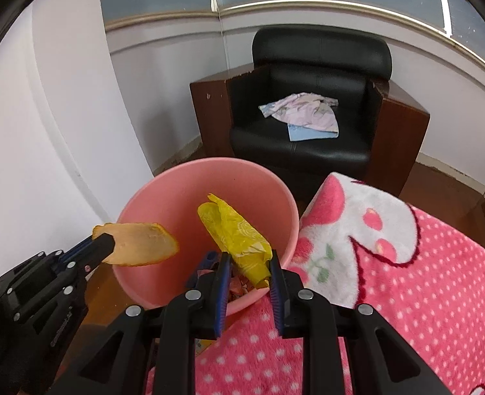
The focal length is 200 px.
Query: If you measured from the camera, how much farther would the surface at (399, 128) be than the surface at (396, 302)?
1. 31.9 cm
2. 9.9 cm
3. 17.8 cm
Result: 1
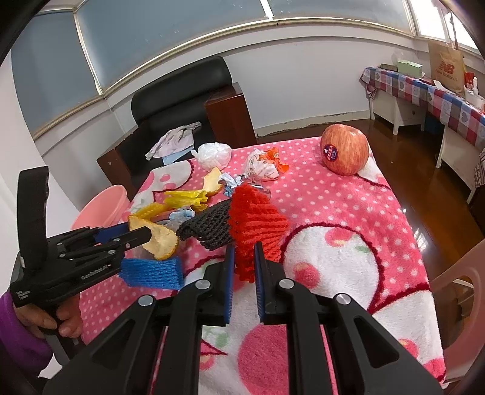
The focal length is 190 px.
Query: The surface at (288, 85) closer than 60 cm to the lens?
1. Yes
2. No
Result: 2
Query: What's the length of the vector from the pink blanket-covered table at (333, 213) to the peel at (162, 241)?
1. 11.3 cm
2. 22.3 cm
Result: 2
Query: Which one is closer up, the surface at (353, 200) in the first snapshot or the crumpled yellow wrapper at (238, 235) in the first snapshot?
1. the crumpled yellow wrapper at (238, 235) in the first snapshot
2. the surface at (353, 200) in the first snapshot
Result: 1
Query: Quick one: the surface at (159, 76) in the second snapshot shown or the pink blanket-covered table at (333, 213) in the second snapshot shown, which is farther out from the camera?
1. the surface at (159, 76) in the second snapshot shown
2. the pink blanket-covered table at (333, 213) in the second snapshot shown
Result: 1
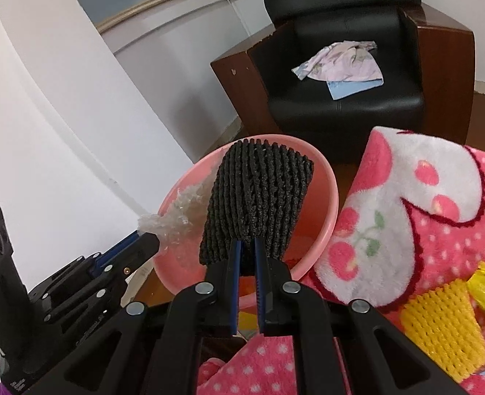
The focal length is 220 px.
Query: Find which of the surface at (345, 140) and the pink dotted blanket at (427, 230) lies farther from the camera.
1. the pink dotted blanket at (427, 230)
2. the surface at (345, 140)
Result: 2
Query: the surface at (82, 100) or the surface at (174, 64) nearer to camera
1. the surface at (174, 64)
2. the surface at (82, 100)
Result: 2
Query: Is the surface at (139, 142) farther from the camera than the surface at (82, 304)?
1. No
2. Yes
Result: 2
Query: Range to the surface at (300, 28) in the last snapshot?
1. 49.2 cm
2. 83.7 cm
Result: 2
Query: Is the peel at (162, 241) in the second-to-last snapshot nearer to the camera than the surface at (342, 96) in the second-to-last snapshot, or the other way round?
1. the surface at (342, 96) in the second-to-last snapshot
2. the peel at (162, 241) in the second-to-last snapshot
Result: 2
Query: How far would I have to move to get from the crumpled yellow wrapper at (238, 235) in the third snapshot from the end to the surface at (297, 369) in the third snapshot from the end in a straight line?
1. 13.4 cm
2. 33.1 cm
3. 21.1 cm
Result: 1
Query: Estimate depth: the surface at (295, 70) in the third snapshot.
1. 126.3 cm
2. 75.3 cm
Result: 2
